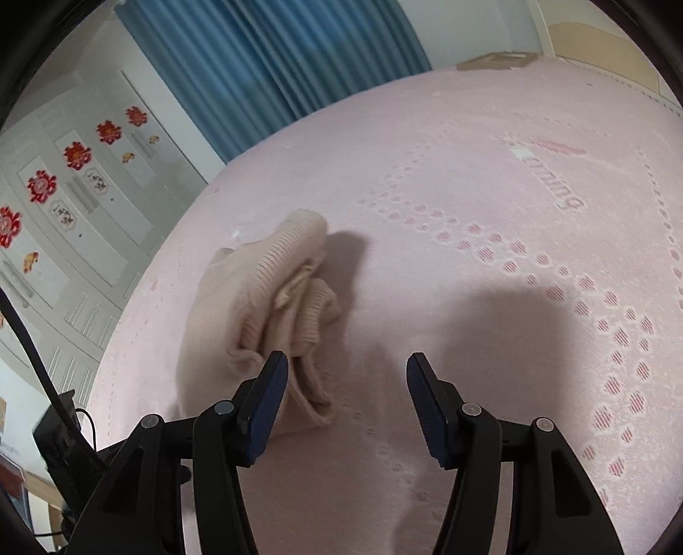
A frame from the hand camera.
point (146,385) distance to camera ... 35 centimetres.
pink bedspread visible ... Yes.
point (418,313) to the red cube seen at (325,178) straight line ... Not in frame.
